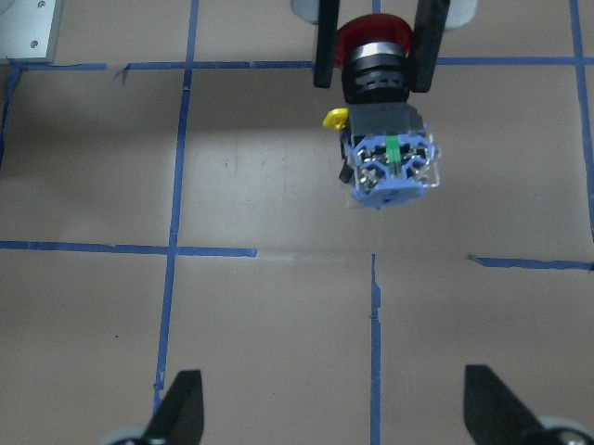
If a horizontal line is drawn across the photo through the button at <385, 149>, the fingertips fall below it.
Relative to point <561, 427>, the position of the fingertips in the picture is higher.
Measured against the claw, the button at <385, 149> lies right.
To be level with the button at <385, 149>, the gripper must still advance 4.6 inches.
